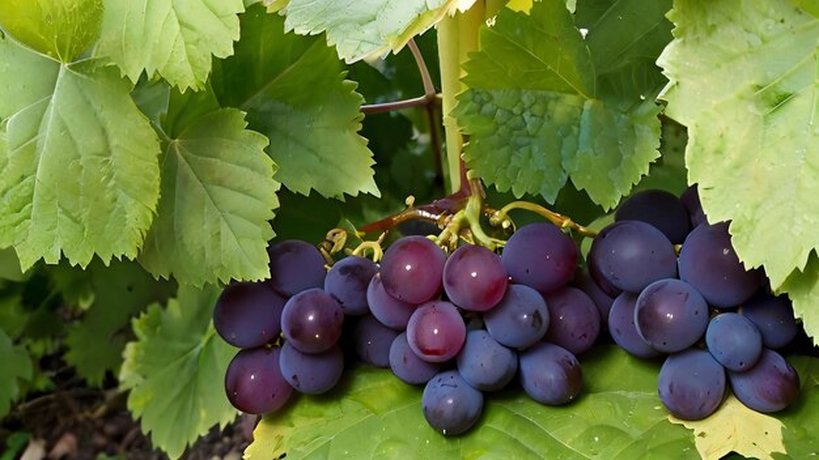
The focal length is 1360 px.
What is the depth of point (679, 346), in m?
0.341
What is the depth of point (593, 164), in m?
0.367
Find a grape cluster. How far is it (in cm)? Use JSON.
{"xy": [692, 306], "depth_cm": 33.8}
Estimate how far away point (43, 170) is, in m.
0.357
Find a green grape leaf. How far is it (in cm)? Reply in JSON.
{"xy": [212, 199], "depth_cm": 37.0}
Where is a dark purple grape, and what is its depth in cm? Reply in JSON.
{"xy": [632, 255], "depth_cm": 34.6}
